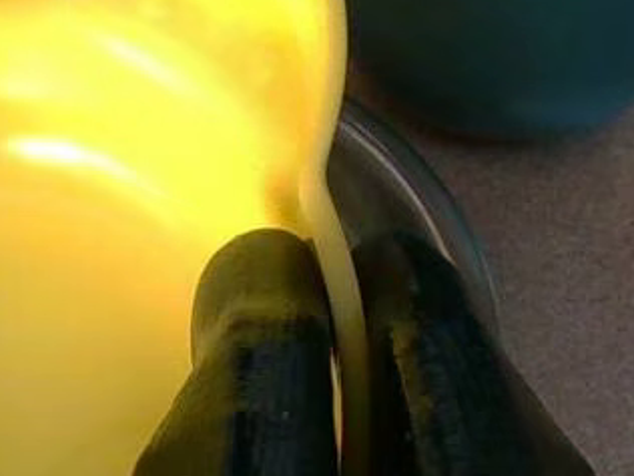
Work out how far the surface at [67, 193] is from the camera's viewpoint.
A: 211 mm
B: 136 mm
B: 136 mm

So how far is the surface at [263, 416] from the surface at [311, 300]?
17 mm

Find the distance between the surface at [69, 39] and the camera.
A: 62 mm
B: 126 mm
B: 126 mm

how far away is the surface at [311, 300] from the camera in this shot
A: 21 mm
B: 40 mm
C: 79 mm
D: 11 mm
C: 79 mm

how far apart the surface at [67, 193] and the surface at [69, 39]
A: 27 mm
B: 51 mm
A: 27 mm

How far back from the lens is the surface at [263, 416]?
A: 106 mm
B: 23 mm
C: 39 mm
D: 64 mm
D: 64 mm

Calculate the distance from the surface at [524, 340] to the surface at [366, 159].
A: 493 mm
B: 231 mm
C: 108 mm
D: 51 mm
D: 51 mm

